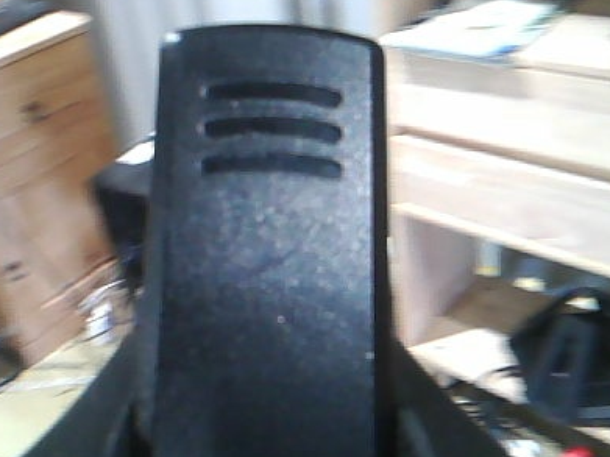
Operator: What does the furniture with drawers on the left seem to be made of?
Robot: Light brown wood
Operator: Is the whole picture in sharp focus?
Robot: No, the background is blurry while the dark object in front is clearer.
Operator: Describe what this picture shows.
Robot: A dark, upright object with three curved slots near its top fills the middle of the view, with blurry wooden furniture, cables and other items behind it.
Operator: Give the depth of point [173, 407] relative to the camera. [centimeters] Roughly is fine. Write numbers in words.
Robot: Ten centimetres
